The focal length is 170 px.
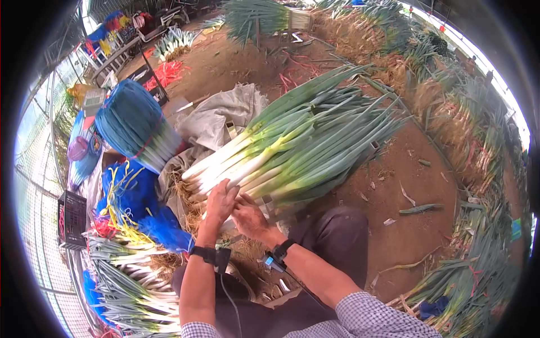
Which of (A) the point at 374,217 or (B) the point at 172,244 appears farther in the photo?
(A) the point at 374,217

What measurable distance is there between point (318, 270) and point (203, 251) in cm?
25.8

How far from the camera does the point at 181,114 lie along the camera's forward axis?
96.3 centimetres

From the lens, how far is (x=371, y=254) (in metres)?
0.763

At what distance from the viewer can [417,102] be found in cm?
116.2

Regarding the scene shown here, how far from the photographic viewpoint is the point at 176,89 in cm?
125.6

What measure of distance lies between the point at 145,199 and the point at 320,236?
0.904m

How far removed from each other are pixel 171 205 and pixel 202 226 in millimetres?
554

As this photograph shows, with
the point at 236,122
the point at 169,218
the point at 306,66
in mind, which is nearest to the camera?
the point at 169,218

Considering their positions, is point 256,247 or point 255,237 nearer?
point 255,237

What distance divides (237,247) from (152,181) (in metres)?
0.616

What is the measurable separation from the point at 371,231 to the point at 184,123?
1.275m

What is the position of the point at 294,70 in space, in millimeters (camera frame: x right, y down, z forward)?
(143, -906, 1312)

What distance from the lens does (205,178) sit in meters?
0.580

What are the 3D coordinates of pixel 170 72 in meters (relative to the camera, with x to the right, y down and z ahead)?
(-1.143, -1.083, 1.340)

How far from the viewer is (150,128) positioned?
0.610m

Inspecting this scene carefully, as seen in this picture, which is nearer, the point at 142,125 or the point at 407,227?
the point at 142,125

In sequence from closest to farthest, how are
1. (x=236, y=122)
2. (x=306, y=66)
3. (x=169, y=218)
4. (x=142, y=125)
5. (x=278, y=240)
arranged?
(x=278, y=240) → (x=142, y=125) → (x=169, y=218) → (x=236, y=122) → (x=306, y=66)

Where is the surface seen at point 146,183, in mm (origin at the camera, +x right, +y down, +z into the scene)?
(-754, 51, 786)

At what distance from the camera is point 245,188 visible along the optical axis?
54.0cm

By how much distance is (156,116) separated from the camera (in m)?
0.624

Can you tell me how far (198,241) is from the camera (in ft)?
1.175

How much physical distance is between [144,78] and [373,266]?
1.840 metres
